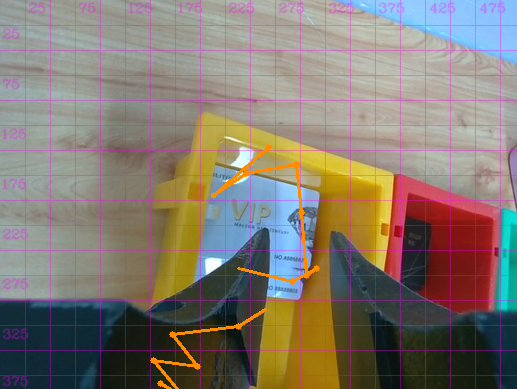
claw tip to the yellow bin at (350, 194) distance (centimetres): 8.4
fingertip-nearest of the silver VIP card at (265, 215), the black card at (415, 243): silver VIP card
